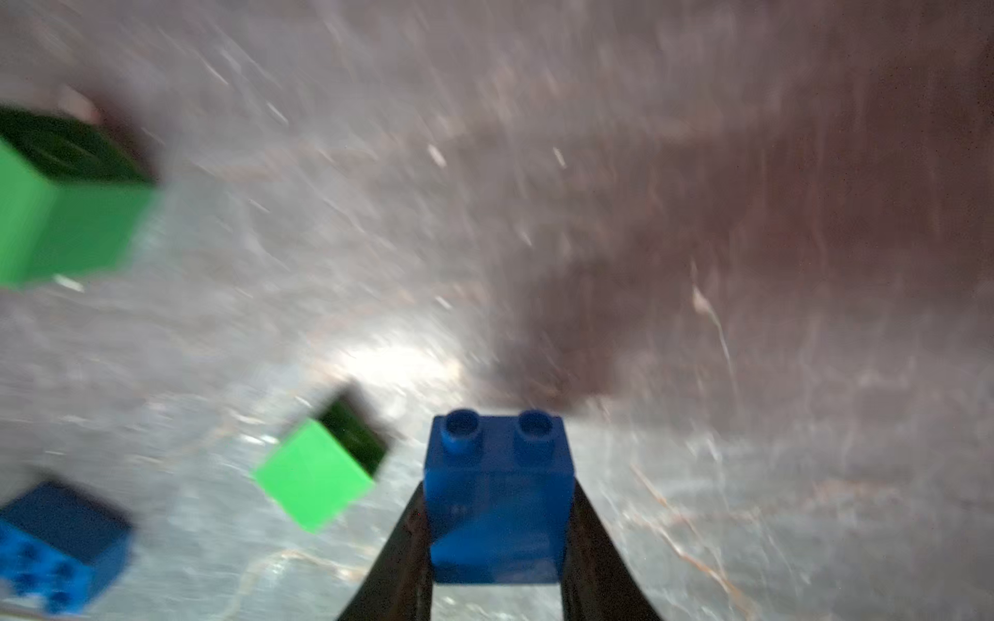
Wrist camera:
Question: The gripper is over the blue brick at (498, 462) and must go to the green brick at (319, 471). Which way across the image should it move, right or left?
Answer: left

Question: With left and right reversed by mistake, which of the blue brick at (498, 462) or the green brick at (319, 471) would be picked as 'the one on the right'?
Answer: the green brick

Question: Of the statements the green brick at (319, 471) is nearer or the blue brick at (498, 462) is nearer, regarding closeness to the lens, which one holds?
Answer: the blue brick is nearer

